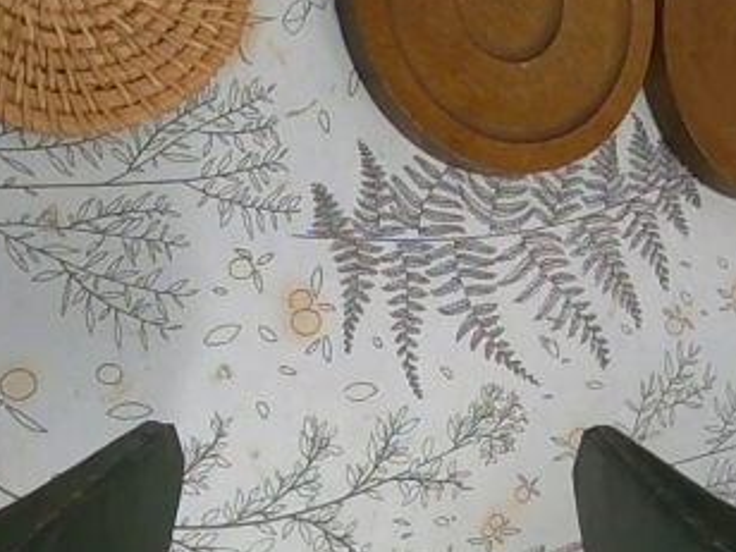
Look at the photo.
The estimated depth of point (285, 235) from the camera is twenty-six centimetres.
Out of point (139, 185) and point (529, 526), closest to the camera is point (139, 185).
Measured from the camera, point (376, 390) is twenty-seven centimetres away.
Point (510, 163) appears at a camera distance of twenty-eight centimetres.
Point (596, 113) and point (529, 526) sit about thirteen centimetres from each other.
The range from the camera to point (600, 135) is thirty centimetres.
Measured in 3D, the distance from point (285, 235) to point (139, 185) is four centimetres.
